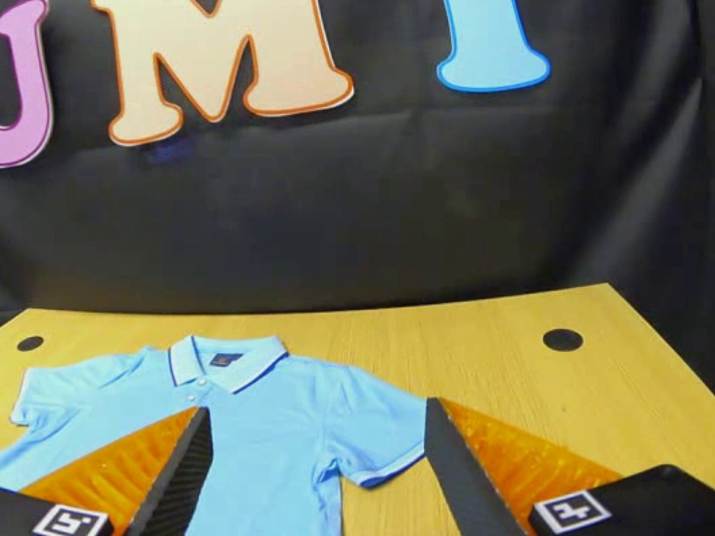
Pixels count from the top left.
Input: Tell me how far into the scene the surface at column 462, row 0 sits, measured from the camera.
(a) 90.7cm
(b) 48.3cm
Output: b
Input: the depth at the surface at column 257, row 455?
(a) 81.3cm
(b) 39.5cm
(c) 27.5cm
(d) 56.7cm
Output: b
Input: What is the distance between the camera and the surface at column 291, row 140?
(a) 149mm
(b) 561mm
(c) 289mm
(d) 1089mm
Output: b
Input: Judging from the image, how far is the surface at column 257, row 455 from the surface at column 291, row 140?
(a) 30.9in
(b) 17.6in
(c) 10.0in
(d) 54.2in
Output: b
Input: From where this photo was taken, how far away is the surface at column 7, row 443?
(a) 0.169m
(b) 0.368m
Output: b
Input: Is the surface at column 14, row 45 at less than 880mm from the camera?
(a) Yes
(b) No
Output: a
